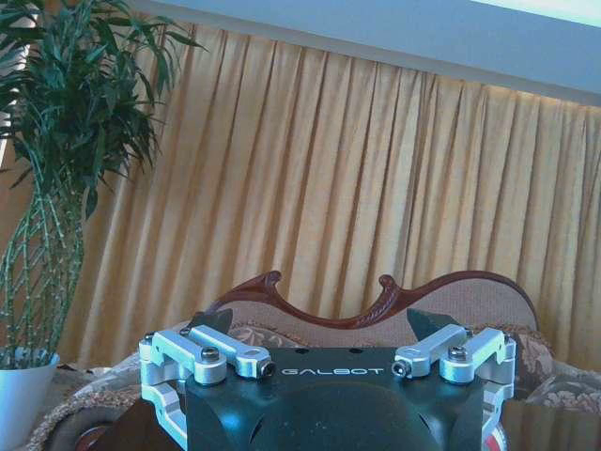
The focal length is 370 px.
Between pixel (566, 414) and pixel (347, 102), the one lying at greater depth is pixel (347, 102).
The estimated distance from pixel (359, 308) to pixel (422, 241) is 0.61 metres.
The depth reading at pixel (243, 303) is 1.75 metres.
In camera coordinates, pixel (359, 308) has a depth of 2.31 metres.
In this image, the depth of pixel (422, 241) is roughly 2.42 metres.
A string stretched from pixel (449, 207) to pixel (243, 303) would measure 1.53 metres.
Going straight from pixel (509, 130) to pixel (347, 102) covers 1.13 metres.
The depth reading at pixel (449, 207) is 2.47 metres.
